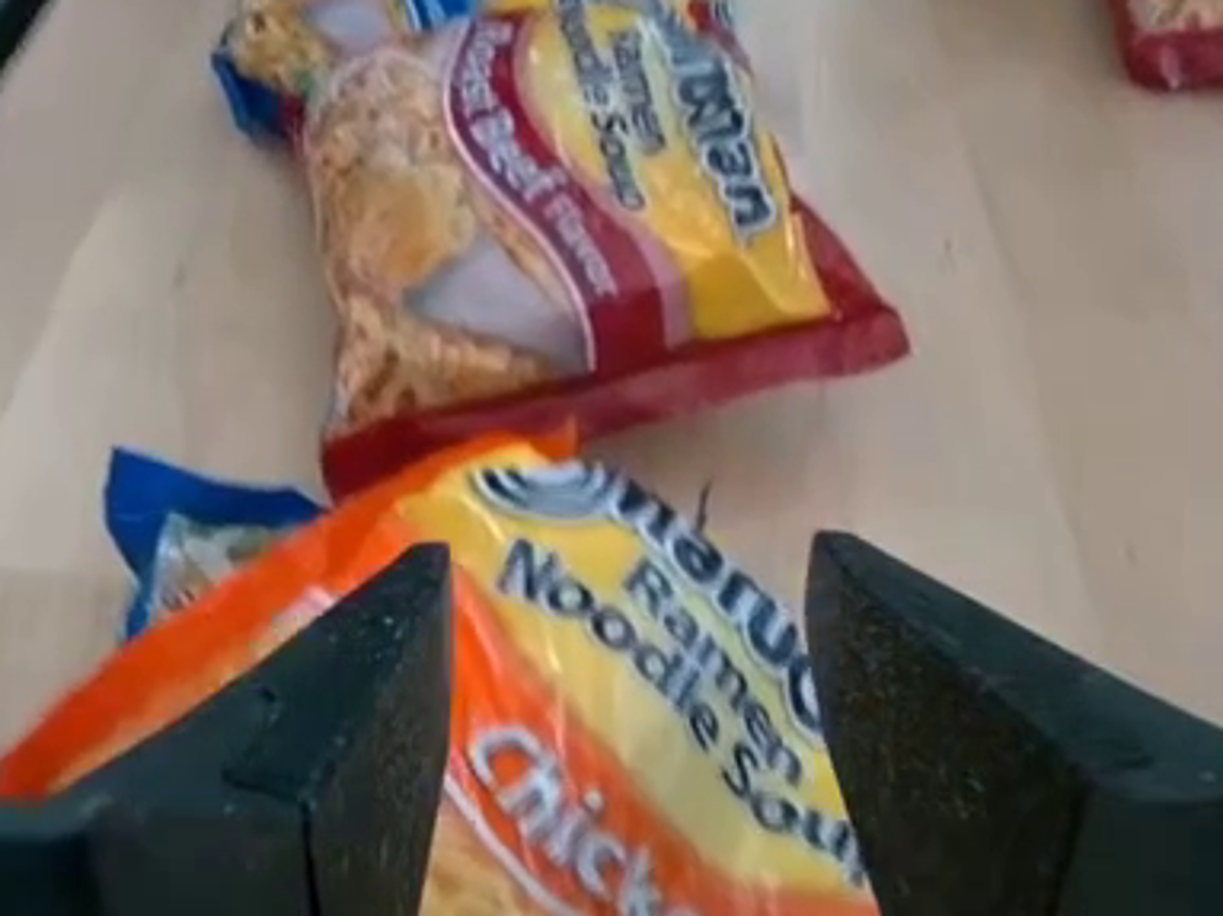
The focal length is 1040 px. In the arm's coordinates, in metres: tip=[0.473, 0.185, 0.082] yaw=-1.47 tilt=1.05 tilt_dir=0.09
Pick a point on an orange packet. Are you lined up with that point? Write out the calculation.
Orange packet: pixel (560, 761)
Going straight down, the gripper lands at: (609, 701)
Gap right in the image ≈ -0.006 m
Gap up in the image ≈ -0.008 m
Image right, in the arm's axes = (cos(yaw), sin(yaw)) = (cos(-1.47), sin(-1.47)) = (0.101, -0.995)
Image up, in the arm's axes = (-sin(yaw), cos(yaw)) = (0.995, 0.101)
Move = gap right * image right + gap up * image up = -0.006 * (0.101, -0.995) + (-0.008) * (0.995, 0.101) = (-0.009, 0.005) m
Goal = tip + move = (0.473, 0.185) + (-0.009, 0.005) = (0.464, 0.190) m
Length of the move = sqrt((-0.009)^2 + 0.005^2) = 0.010 m
Lined up (within 0.02 m)? 0.010 < 0.02, so yes
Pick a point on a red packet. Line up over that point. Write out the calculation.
Red packet: pixel (576, 234)
Going straight down, the gripper lands at: (609, 701)
Gap right in the image ≈ -0.001 m
Gap up in the image ≈ 0.091 m
Image right, in the arm's axes = (cos(yaw), sin(yaw)) = (cos(-1.47), sin(-1.47)) = (0.101, -0.995)
Image up, in the arm's axes = (-sin(yaw), cos(yaw)) = (0.995, 0.101)
Move = gap right * image right + gap up * image up = -0.001 * (0.101, -0.995) + 0.091 * (0.995, 0.101) = (0.090, 0.010) m
Goal = tip + move = (0.473, 0.185) + (0.090, 0.010) = (0.563, 0.195) m
Length of the move = sqrt(0.090^2 + 0.010^2) = 0.091 m
Lined up before moving (within 0.02 m)? 0.091 >= 0.02, so no
